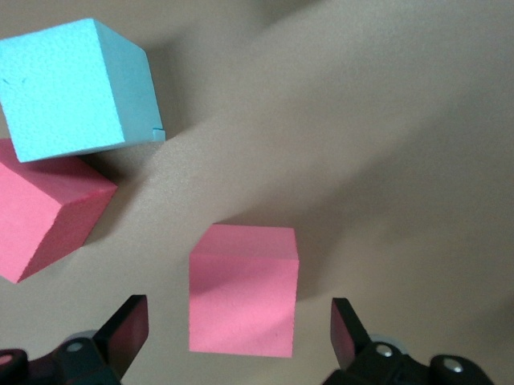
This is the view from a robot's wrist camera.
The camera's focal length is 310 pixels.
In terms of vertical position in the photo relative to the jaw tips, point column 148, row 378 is further down.
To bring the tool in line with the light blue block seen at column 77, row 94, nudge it left.
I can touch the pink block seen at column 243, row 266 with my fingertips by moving 0.1 in right, 0.9 in up and 0.2 in forward.
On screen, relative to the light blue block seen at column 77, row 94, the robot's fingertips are lower.
